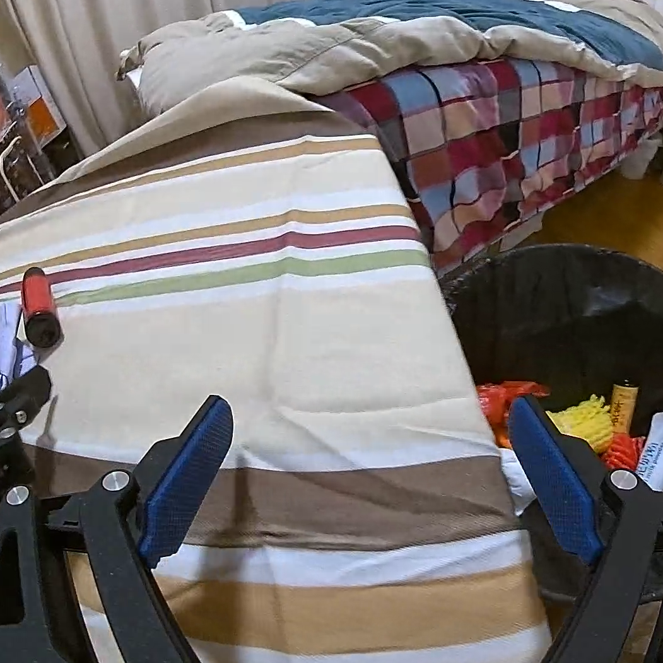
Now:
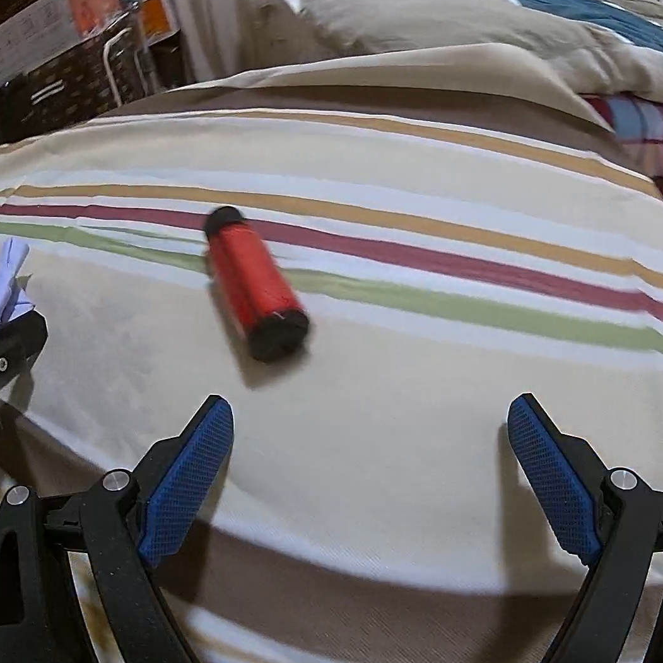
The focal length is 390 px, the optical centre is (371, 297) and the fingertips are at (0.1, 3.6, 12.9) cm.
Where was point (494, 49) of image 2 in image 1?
[217, 86]
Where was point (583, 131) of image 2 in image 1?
[304, 121]
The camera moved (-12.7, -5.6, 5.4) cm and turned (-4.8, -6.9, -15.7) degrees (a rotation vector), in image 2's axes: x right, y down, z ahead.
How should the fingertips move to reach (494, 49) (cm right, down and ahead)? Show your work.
Match in image 1: (217, 86)
Lens distortion: too large to triangulate
Estimated depth ≈ 21.8 cm
Right of the camera ≈ 8.4 cm
Down from the camera ≈ -17.0 cm
From the fingertips = (right, down, depth) − fingertips = (8.4, -17.0, 21.8) − (0.1, 3.6, 12.9) = (8.3, -20.6, 8.9) cm
Between the fingers? no
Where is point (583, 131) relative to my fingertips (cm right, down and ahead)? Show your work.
Match in image 1: (304, 121)
Lens distortion: too large to triangulate
Estimated depth ≈ 22.6 cm
Right of the camera ≈ 14.8 cm
Down from the camera ≈ -11.7 cm
From the fingertips = (right, down, depth) − fingertips = (14.8, -11.7, 22.6) − (0.1, 3.6, 12.9) = (14.7, -15.3, 9.7) cm
Between the fingers? no
